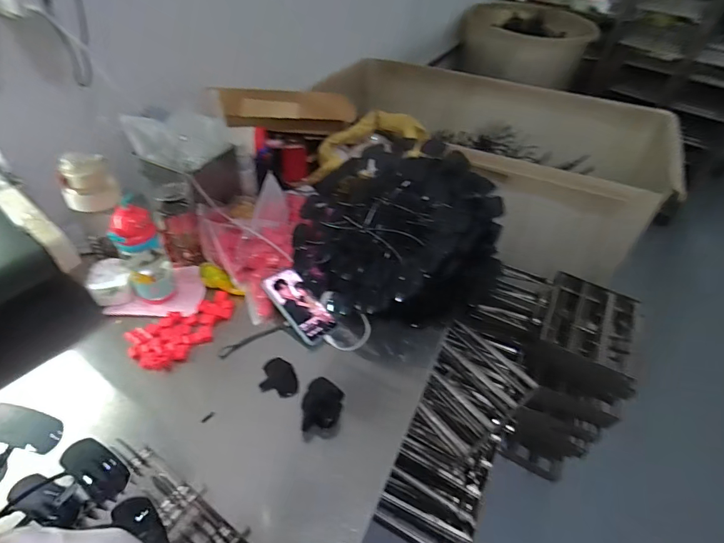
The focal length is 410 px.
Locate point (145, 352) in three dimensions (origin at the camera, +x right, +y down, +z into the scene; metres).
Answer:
(-0.384, 0.144, 0.723)

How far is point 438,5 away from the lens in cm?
221.7

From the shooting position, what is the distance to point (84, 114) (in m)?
0.927

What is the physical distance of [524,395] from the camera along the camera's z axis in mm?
921

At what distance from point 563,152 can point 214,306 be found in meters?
1.390

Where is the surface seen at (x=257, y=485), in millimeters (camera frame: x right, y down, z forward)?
(-357, 732, 1398)

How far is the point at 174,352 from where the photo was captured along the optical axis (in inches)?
28.41

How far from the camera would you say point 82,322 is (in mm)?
754

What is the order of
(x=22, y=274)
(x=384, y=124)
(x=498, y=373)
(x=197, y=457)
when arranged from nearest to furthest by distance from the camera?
(x=22, y=274), (x=498, y=373), (x=384, y=124), (x=197, y=457)

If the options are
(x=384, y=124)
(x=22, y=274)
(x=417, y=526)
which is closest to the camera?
(x=22, y=274)

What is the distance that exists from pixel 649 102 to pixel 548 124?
42.28 inches

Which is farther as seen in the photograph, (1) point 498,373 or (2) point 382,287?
(1) point 498,373

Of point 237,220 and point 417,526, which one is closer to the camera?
point 237,220

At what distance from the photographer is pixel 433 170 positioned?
2.669 ft

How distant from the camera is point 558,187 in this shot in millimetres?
1249

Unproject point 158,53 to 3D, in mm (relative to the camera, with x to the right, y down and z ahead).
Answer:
(-687, -735, 1396)

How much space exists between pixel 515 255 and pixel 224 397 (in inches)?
43.91

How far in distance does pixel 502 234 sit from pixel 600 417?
2.029 ft

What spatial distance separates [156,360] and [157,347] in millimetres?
31

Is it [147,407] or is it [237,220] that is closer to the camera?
[237,220]

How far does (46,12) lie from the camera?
0.722 meters

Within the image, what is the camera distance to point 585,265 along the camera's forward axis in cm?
129.8

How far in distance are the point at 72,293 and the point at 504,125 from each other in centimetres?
156.9
